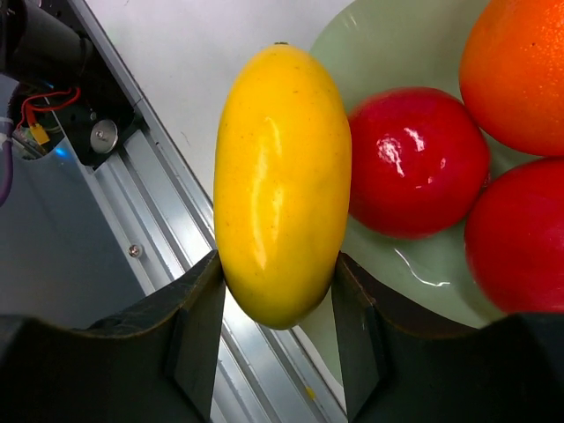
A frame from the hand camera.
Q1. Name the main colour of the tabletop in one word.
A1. White

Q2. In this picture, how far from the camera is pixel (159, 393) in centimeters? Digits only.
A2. 6.7

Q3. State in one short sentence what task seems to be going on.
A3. A gripper is holding a yellow, mango-like fruit beside a dish of other fruit, seemingly picking it up or putting it down.

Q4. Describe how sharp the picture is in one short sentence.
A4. The picture is mostly clear, with the nearby objects in fairly good focus.

